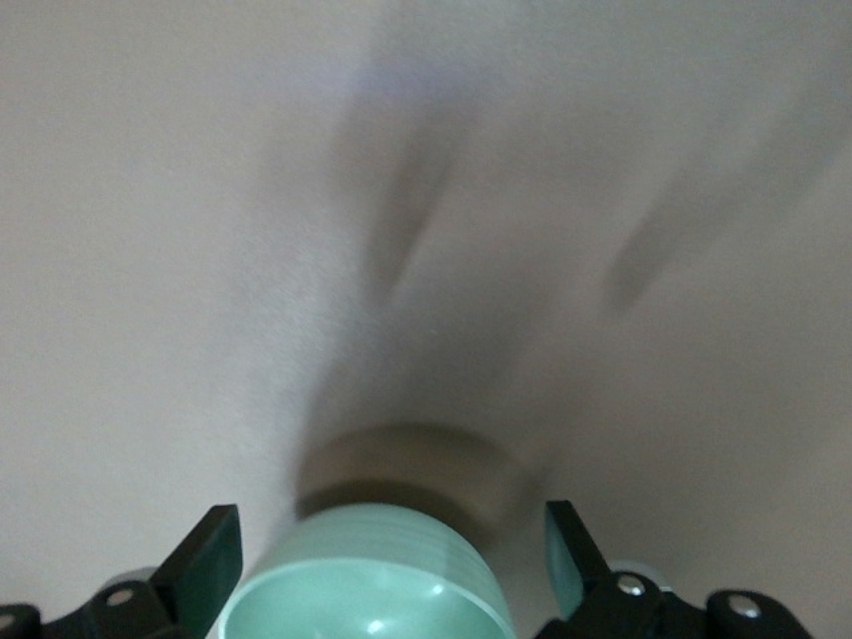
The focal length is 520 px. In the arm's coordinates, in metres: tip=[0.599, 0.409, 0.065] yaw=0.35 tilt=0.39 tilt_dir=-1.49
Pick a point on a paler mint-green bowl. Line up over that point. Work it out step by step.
Paler mint-green bowl: at (312, 579)
Going straight down, the gripper lands at: (419, 386)
Offset right in the picture ~ -0.054 m
Offset up in the picture ~ -0.109 m
Picture right, in the arm's axes = (cos(yaw), sin(yaw)) = (cos(0.35), sin(0.35)) = (0.939, 0.343)
Picture up, in the arm's axes = (-sin(yaw), cos(yaw)) = (-0.343, 0.939)
Move = offset right * picture right + offset up * picture up = -0.054 * (0.939, 0.343) + (-0.109) * (-0.343, 0.939) = (-0.013, -0.121) m
New position = tip + move = (0.599, 0.409) + (-0.013, -0.121) = (0.586, 0.288) m
Distance to move = sqrt((-0.013)**2 + (-0.121)**2) = 0.122 m
Lined up already (within 0.02 m)? 0.122 >= 0.02, so no
